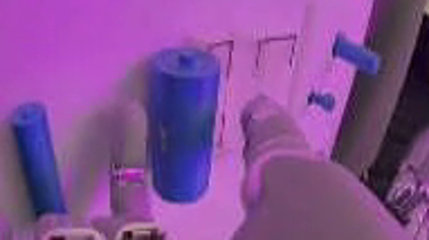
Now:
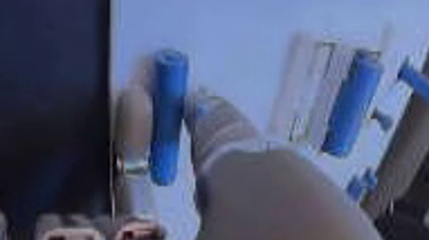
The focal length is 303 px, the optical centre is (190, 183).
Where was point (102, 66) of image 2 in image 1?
out of view
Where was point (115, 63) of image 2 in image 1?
out of view
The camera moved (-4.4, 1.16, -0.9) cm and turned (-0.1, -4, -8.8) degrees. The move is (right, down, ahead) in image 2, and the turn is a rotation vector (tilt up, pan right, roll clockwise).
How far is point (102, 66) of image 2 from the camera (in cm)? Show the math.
In image 1: out of view, so can't triangulate
Depth ≈ 11.1 cm
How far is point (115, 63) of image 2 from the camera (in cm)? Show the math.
In image 1: out of view, so can't triangulate
Depth ≈ 11.2 cm
